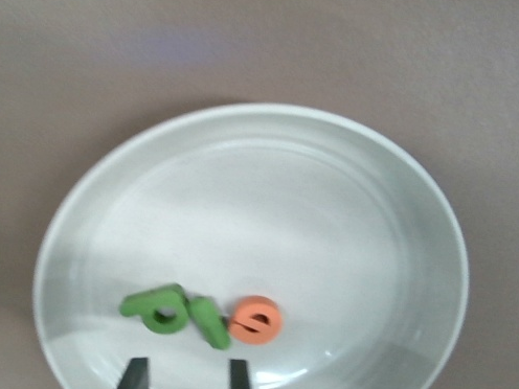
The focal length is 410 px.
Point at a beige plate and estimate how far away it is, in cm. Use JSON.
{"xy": [298, 214], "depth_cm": 18.7}
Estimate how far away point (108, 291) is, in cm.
19.8
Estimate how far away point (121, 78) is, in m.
0.167
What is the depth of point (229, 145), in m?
0.170
